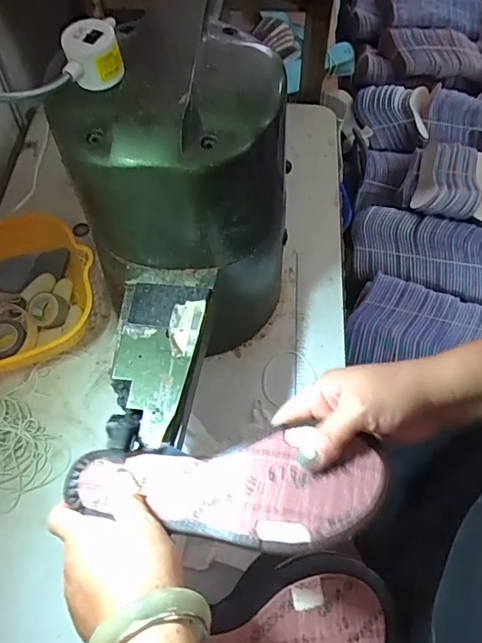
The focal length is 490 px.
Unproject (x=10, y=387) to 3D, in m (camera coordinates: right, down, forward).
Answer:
(-0.292, 0.084, 0.614)

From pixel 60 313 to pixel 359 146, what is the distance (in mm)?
1177

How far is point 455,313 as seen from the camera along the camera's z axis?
115.8 centimetres

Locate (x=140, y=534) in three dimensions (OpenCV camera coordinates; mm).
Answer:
(-64, 136, 309)

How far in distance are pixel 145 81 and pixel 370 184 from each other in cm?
121.6

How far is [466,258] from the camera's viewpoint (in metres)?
1.26

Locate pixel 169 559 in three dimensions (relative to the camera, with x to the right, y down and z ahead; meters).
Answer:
(-0.044, 0.145, 0.295)

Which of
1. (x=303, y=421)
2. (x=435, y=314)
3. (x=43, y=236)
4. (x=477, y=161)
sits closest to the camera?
(x=303, y=421)

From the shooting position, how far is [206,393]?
60.2 cm

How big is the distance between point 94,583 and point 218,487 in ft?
0.33

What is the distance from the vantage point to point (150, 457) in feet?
1.25

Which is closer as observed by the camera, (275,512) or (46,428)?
(275,512)

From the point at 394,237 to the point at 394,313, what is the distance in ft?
0.87

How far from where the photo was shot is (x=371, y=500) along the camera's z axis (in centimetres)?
33.5

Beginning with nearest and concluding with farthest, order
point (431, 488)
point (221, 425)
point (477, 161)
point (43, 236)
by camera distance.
point (431, 488), point (221, 425), point (43, 236), point (477, 161)

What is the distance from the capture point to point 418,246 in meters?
1.29

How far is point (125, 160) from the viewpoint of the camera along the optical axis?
0.37 metres

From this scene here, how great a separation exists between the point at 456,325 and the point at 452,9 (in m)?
1.29

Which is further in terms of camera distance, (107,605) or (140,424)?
(140,424)

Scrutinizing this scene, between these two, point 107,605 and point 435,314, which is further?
point 435,314

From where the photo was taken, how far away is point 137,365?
427 millimetres

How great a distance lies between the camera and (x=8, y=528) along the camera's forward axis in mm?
542

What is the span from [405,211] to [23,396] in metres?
1.11
